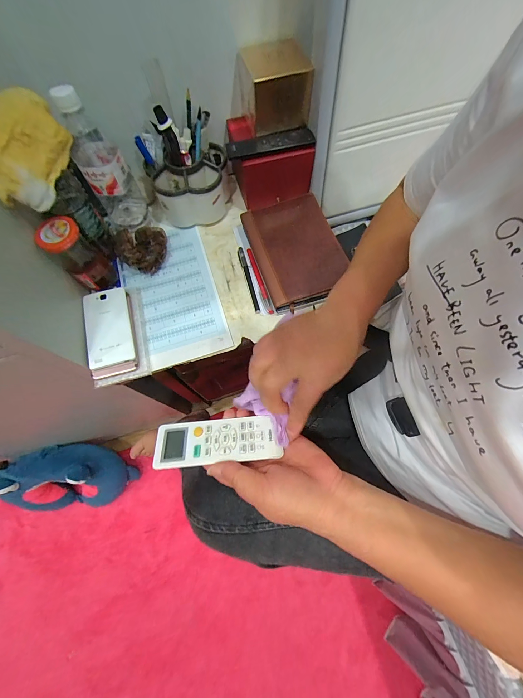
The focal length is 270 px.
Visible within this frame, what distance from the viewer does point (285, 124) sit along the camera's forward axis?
482mm

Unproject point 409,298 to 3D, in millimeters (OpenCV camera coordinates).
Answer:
(129, -44, 237)

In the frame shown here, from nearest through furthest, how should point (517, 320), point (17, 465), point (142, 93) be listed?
point (517, 320)
point (142, 93)
point (17, 465)

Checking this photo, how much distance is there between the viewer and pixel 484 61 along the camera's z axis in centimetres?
45.4

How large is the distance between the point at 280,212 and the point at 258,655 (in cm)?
115.6

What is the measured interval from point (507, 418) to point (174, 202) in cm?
54.1

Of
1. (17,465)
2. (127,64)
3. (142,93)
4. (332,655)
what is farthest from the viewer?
(332,655)

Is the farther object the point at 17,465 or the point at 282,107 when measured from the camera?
the point at 17,465

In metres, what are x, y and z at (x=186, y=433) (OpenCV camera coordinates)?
(-0.081, 0.092, 0.296)

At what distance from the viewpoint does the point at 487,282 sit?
176 millimetres

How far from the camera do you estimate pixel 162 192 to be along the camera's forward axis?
47.1 cm

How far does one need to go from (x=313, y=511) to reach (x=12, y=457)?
2.746 ft

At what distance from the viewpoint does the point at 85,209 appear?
432 millimetres

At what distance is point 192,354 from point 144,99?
431mm

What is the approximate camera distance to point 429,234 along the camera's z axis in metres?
0.225

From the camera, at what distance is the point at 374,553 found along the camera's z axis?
0.225m

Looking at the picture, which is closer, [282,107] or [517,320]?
[517,320]

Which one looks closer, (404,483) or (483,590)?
(483,590)

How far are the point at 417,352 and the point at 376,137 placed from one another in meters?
0.473

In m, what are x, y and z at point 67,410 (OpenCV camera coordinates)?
(-0.554, 0.175, 0.777)

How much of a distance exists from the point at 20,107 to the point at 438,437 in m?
0.562

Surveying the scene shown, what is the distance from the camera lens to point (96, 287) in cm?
48.2

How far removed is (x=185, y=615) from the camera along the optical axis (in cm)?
78.6
